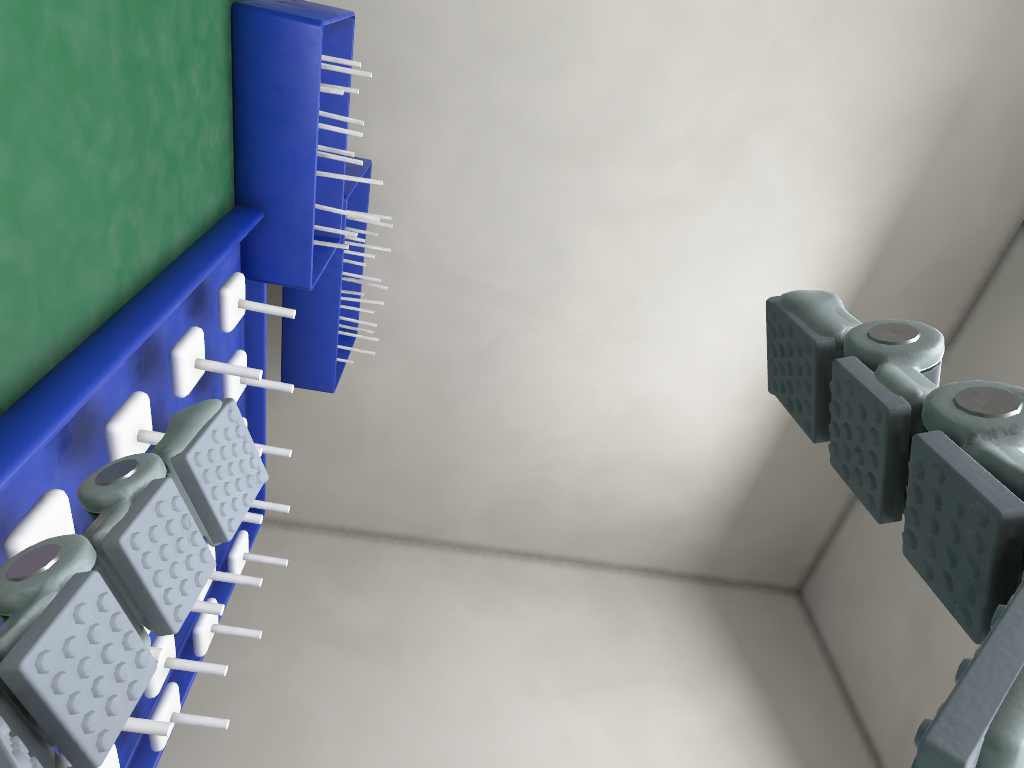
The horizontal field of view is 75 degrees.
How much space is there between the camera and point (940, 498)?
0.287 feet

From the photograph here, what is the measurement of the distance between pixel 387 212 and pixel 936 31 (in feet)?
4.625

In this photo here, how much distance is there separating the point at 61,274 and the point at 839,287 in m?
1.897

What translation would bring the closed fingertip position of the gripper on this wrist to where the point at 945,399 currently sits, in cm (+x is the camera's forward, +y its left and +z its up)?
(-5.5, -6.4, 0.0)

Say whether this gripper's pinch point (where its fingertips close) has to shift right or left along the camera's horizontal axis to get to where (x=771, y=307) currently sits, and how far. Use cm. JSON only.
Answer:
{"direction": "right", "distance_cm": 5.5}

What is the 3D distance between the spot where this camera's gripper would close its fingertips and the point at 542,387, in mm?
1959

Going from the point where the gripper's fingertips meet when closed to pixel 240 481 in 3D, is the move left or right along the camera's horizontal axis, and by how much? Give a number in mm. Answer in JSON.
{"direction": "left", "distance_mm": 56}

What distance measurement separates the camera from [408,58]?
1.610 metres

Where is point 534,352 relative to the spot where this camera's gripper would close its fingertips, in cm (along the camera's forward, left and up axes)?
(189.0, -7.1, 9.7)

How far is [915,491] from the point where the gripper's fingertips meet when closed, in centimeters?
8.2

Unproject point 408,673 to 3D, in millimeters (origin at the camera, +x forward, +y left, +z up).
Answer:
(1999, 308, -862)

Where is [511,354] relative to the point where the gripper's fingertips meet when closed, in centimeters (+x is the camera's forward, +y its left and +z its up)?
(189.3, -0.1, 9.2)

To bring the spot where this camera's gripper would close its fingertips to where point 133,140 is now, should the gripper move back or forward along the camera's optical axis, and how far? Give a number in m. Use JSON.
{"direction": "forward", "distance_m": 0.594}

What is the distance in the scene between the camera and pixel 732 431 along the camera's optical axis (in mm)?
2205

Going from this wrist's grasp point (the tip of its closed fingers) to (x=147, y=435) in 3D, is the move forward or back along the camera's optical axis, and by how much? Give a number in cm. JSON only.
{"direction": "forward", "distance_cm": 56.1}

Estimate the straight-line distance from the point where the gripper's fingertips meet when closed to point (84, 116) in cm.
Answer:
69.0

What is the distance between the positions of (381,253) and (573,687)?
4.672 ft

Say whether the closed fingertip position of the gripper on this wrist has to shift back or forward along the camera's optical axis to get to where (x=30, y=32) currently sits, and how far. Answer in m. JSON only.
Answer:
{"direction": "forward", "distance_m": 0.400}

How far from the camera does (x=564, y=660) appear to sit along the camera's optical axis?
2143 millimetres

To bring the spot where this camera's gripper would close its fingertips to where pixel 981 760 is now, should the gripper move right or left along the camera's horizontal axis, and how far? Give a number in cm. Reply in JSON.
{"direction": "right", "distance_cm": 4.1}
